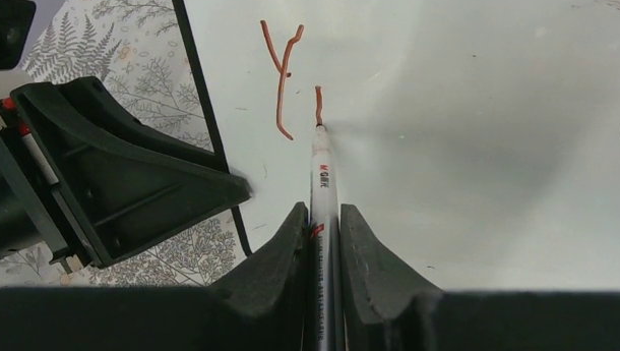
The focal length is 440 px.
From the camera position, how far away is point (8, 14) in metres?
0.233

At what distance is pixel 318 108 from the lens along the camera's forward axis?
19.5 centimetres

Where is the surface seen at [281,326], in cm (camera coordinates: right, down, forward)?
(-0.4, 2.1, 6.3)

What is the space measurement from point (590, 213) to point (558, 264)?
35 millimetres

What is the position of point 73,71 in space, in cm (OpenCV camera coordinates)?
(-24.0, -10.6, 45.1)

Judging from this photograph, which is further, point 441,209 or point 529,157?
point 441,209

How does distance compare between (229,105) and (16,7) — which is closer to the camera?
(229,105)

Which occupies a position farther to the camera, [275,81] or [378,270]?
[275,81]

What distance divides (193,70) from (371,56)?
0.292 feet

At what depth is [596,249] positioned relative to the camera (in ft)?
0.615

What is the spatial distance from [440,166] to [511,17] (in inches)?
2.73

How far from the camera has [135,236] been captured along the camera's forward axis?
24.6 cm

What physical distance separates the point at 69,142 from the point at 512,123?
0.698 ft

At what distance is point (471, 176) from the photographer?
18.7 centimetres

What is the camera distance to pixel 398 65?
0.550 feet

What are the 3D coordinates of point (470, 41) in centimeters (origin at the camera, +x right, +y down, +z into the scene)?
(5.7, -4.8, 15.2)

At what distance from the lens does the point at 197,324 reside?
36 millimetres

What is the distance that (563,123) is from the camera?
15.7cm

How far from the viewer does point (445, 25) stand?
15.1 centimetres

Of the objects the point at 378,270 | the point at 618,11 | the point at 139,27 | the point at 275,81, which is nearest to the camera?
the point at 378,270

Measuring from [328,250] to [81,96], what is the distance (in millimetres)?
204

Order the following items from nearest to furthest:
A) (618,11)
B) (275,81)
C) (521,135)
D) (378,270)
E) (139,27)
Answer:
(378,270) → (618,11) → (521,135) → (275,81) → (139,27)

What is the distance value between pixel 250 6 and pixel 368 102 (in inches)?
2.43
